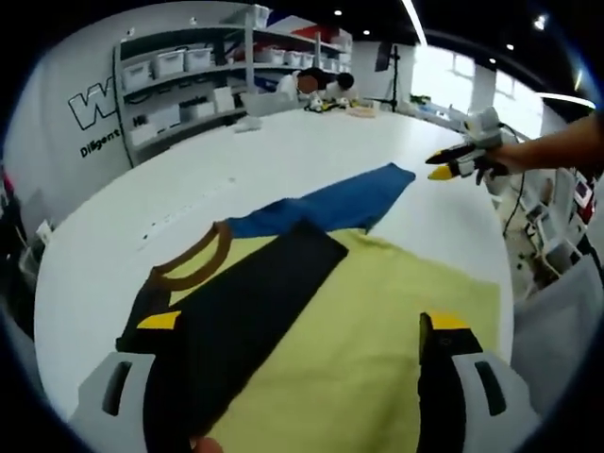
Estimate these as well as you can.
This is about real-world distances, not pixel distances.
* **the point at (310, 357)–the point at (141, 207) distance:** 0.476 m.
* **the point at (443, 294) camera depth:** 0.198 m.
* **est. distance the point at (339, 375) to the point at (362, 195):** 0.299 m.
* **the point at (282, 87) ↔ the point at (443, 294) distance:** 1.725 m.
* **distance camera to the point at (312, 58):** 2.494 m.
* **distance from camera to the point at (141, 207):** 0.359 m.
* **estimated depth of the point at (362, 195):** 0.361 m.
